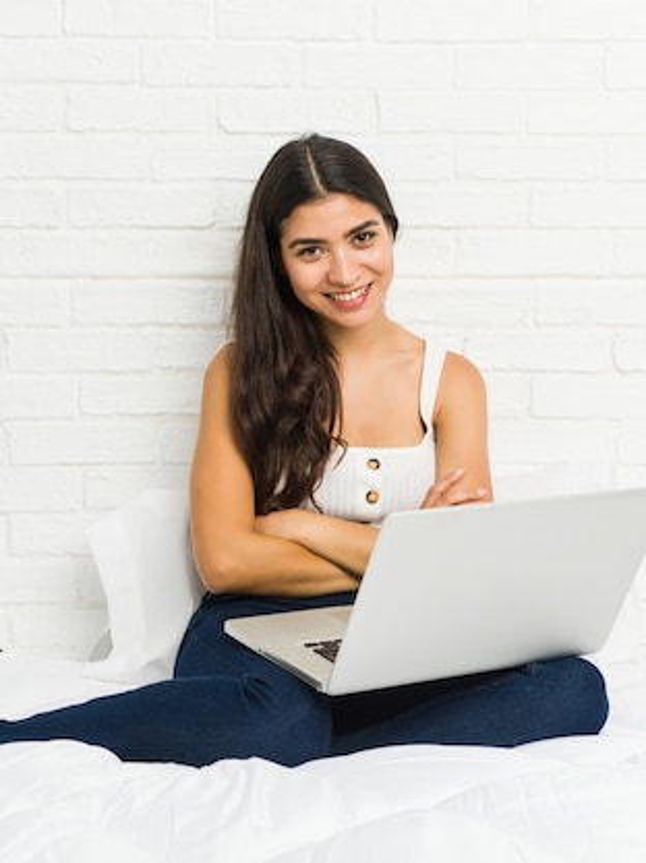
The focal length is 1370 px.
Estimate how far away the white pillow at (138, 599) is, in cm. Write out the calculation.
Edge pixels: (144, 491), (144, 684)
Real size ≈ 29.6 cm
Size in pixels = 684 - 491 = 193 px
Depth = focal length × real size / size in pixels = 1370 × 29.6 / 193 = 210.1 cm
